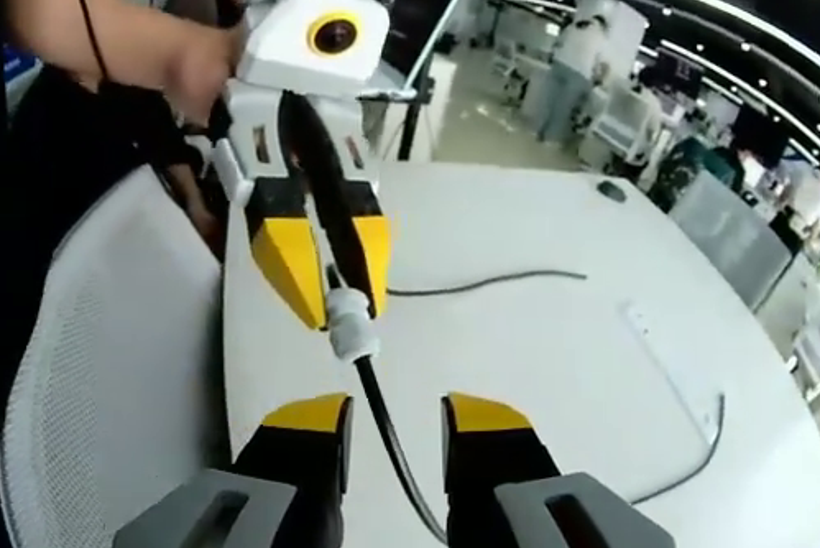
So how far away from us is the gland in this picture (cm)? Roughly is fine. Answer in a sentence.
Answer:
It's roughly 12 cm from the lens.
